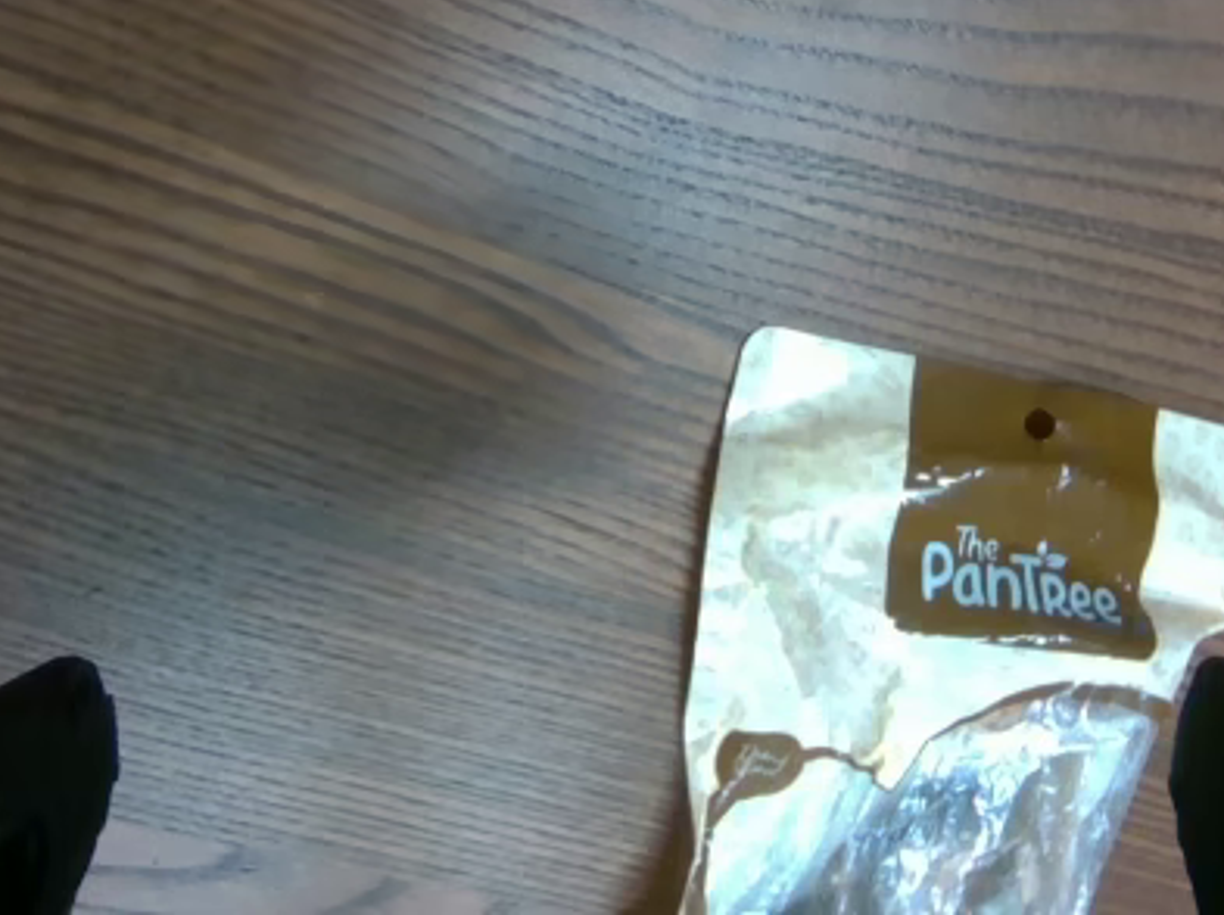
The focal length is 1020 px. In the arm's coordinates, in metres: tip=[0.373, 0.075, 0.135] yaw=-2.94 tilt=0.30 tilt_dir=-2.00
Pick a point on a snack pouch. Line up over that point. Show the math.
Snack pouch: pixel (985, 530)
Going straight down, the gripper lands at: (506, 373)
Offset right in the image ≈ 0.121 m
Offset up in the image ≈ -0.044 m
Image right, in the arm's axes = (cos(yaw), sin(yaw)) = (cos(-2.94), sin(-2.94)) = (-0.980, -0.200)
Image up, in the arm's axes = (-sin(yaw), cos(yaw)) = (0.200, -0.980)
Move = offset right · image right + offset up · image up = 0.121 · (-0.980, -0.200) + (-0.044) · (0.200, -0.980) = (-0.127, 0.019) m
New position = tip + move = (0.373, 0.075) + (-0.127, 0.019) = (0.246, 0.094) m
Distance to move = √((-0.127)² + 0.019²) = 0.128 m
Already lined up (within 0.02 m)? 0.128 ≥ 0.02, so no
